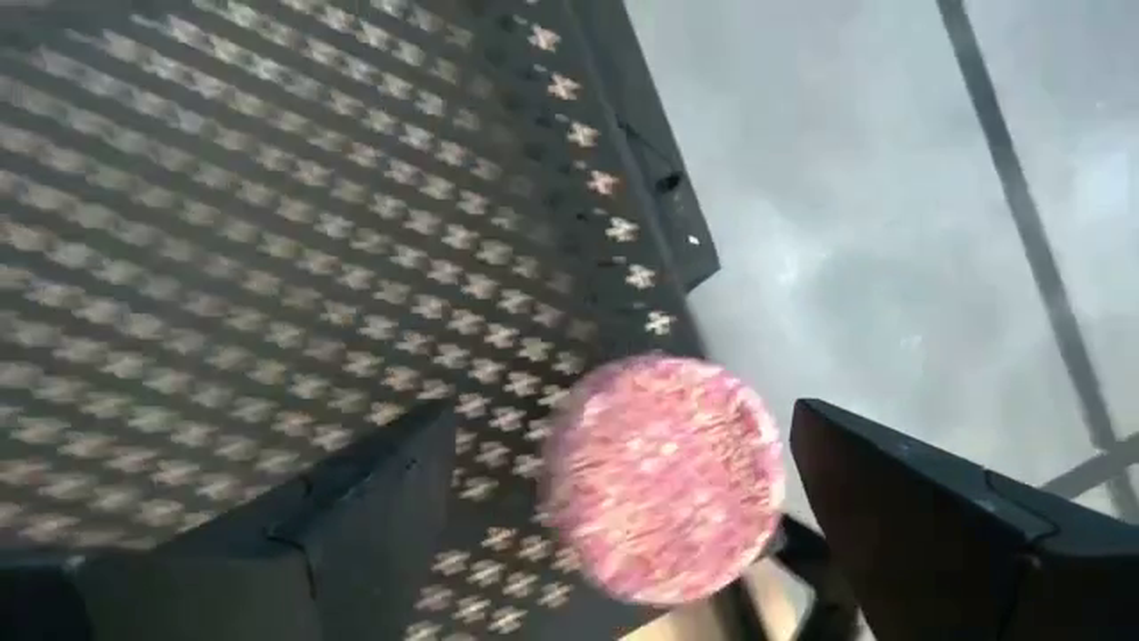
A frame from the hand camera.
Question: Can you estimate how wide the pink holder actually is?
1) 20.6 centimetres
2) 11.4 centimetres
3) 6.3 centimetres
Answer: 3) 6.3 centimetres

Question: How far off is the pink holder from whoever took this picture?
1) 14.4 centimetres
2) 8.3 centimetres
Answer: 1) 14.4 centimetres

